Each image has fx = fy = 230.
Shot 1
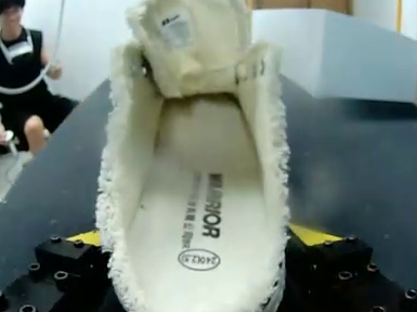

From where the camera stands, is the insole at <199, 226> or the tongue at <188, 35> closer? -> The insole is closer to the camera.
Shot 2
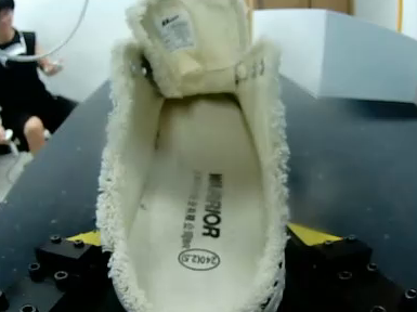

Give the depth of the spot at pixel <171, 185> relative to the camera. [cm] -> About 12.6 cm from the camera.
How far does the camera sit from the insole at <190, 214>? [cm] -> Roughly 11.2 cm from the viewpoint.
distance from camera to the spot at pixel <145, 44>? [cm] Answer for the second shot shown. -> That's 12.9 cm.
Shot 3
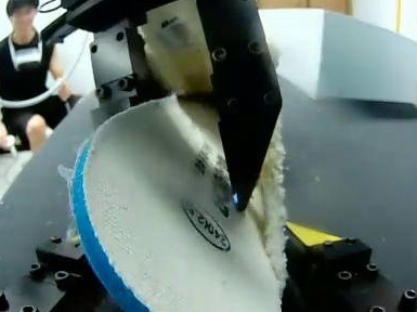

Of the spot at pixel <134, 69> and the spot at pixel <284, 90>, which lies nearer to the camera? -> Closer: the spot at pixel <134, 69>
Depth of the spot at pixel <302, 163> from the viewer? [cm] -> I'd estimate 18.9 cm.
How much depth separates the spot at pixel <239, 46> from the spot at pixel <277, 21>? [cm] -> My estimate is 31.3 cm.
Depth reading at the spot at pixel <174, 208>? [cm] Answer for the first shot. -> 11.0 cm or so.
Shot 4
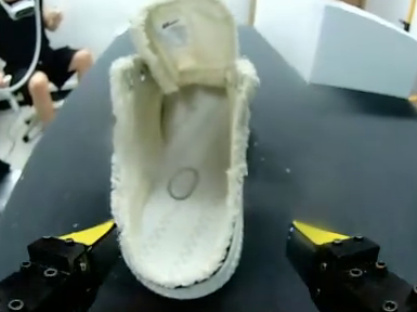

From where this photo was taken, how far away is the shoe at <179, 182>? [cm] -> It's 17.9 cm away.
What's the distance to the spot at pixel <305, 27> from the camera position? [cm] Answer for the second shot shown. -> That's 31.0 cm.
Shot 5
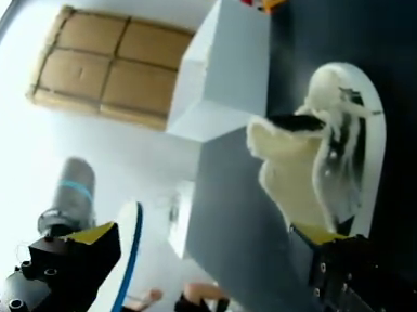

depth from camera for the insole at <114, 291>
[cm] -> It's about 12.4 cm away.
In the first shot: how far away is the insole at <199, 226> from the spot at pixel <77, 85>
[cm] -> My estimate is 171.7 cm.
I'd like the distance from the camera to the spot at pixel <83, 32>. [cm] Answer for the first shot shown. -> 122.4 cm.
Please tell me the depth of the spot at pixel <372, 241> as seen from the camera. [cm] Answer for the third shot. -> About 11.3 cm from the camera.
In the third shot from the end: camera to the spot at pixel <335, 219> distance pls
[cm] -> It's roughly 13.3 cm from the lens.
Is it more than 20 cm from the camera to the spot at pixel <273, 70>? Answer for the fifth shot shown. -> Yes.
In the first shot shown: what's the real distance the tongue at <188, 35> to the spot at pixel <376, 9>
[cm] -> I get 170.9 cm.
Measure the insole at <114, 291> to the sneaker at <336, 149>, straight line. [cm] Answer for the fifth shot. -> Just about 21.1 cm.
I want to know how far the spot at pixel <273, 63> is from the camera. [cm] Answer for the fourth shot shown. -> The camera is 39.5 cm from the spot at pixel <273, 63>.
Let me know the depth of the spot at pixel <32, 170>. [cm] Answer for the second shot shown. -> 18.6 cm, roughly.
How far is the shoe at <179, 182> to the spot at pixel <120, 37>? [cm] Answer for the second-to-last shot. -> Somewhere around 51.3 cm.
